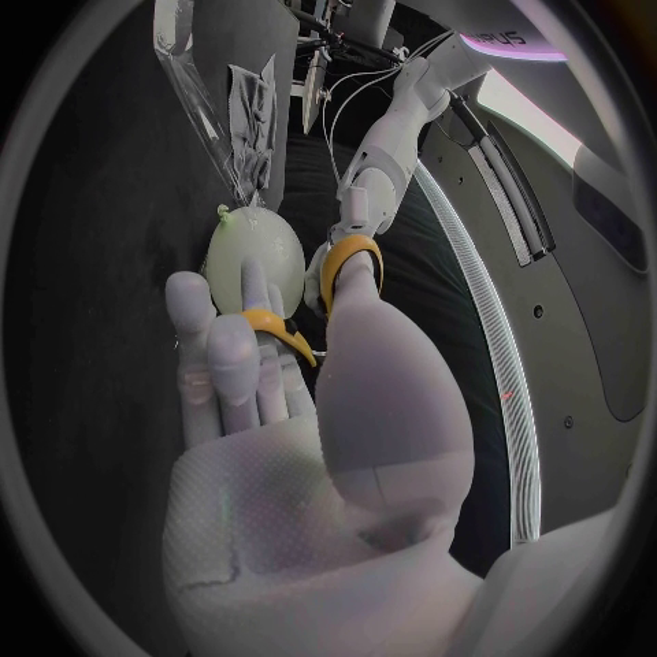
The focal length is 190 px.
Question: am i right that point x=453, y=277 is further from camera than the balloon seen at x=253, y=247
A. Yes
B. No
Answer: A. Yes

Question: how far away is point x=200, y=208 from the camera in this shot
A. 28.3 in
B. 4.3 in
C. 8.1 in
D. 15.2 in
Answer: C. 8.1 in

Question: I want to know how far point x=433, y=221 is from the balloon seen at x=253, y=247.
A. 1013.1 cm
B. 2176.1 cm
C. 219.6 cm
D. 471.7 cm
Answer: C. 219.6 cm

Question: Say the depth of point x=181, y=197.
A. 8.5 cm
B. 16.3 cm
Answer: B. 16.3 cm

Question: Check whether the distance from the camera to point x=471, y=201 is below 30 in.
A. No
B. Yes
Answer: A. No

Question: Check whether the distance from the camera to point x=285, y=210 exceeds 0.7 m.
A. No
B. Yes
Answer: B. Yes

